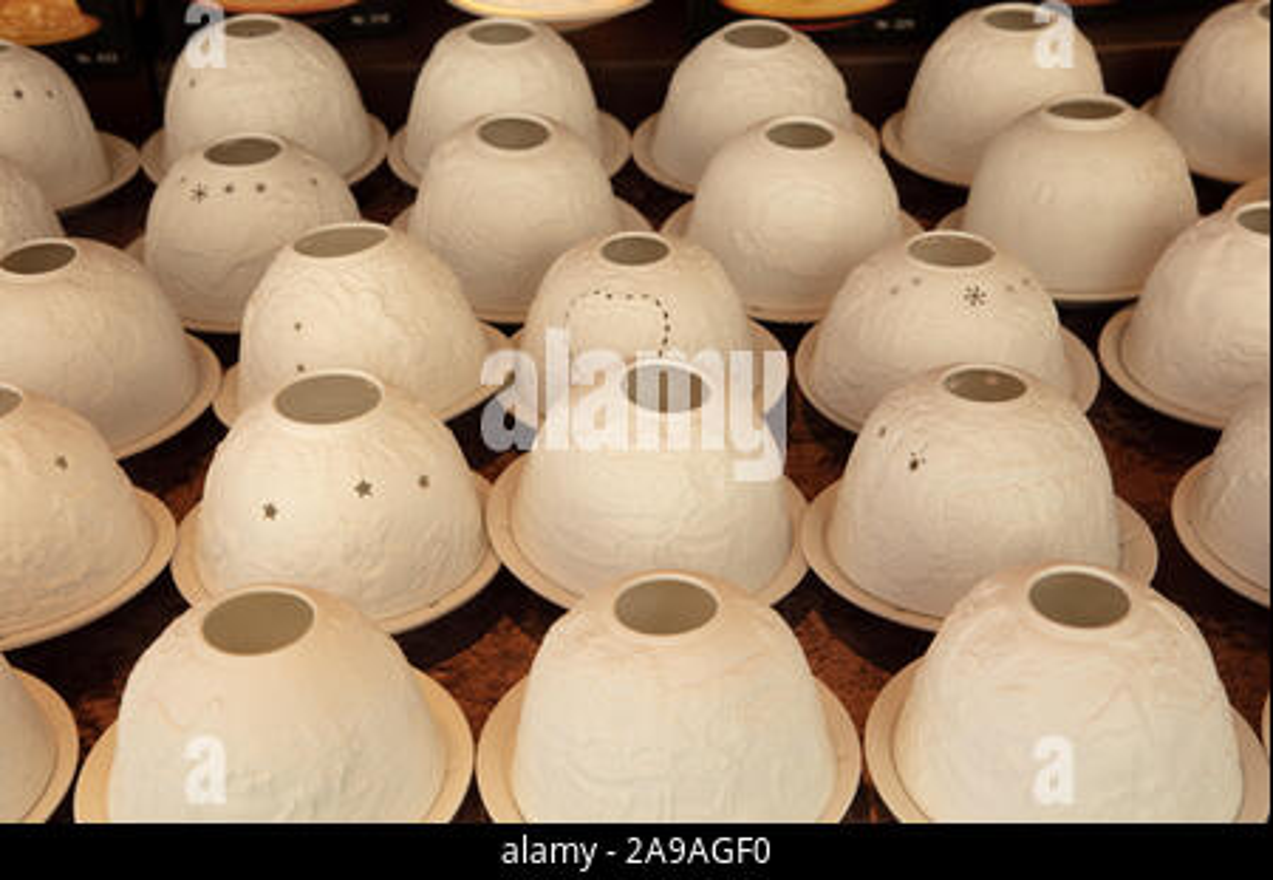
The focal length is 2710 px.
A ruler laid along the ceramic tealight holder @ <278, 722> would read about 11.3 centimeters.
